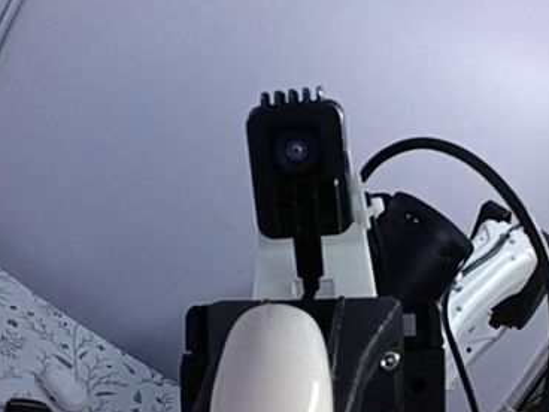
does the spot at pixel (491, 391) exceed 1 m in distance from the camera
no
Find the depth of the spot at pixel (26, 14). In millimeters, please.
approximately 731 mm
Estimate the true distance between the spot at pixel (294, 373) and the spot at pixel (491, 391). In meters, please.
approximately 0.774 m
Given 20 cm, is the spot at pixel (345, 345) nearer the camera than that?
yes
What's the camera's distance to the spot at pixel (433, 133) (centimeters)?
approximately 69.6 cm
